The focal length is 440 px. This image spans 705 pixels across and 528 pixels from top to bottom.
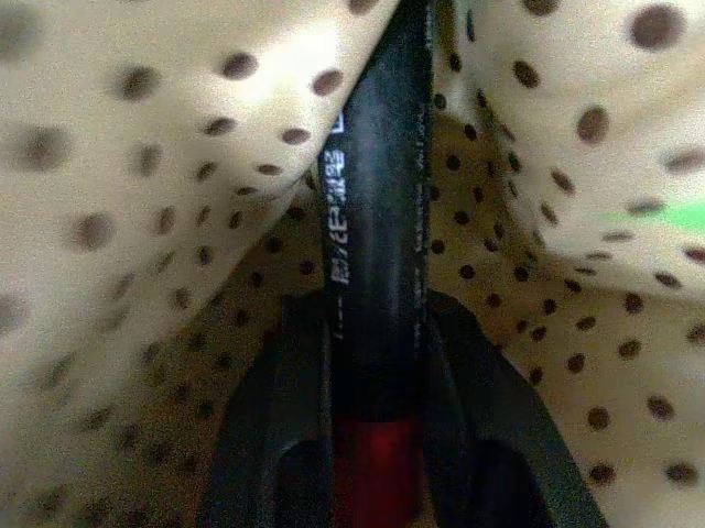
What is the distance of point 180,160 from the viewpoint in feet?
0.200

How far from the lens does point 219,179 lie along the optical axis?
71 millimetres

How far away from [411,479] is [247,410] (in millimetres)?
40

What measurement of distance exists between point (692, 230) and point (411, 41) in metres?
0.048

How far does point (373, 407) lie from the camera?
8.0cm

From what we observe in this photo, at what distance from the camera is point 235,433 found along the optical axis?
6.1cm

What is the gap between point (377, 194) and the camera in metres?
0.068

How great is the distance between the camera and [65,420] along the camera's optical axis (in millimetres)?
68

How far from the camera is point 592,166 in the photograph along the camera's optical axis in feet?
0.201

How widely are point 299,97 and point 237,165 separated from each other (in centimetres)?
1.6

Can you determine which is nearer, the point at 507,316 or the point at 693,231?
the point at 693,231

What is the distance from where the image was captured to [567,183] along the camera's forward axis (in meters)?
0.067

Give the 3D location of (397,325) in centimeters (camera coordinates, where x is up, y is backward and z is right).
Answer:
(-1.1, -7.6, 0.9)

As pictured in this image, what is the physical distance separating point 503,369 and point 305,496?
36 mm

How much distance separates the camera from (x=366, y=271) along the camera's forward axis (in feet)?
0.239

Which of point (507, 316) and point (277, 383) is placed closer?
point (277, 383)

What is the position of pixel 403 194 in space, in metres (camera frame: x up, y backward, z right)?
(0.011, -0.069, 0.009)

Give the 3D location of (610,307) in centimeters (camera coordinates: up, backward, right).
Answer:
(-0.9, -9.2, 5.6)

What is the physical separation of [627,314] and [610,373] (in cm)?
1.3

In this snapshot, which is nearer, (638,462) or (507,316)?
(638,462)

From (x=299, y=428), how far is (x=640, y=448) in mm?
59
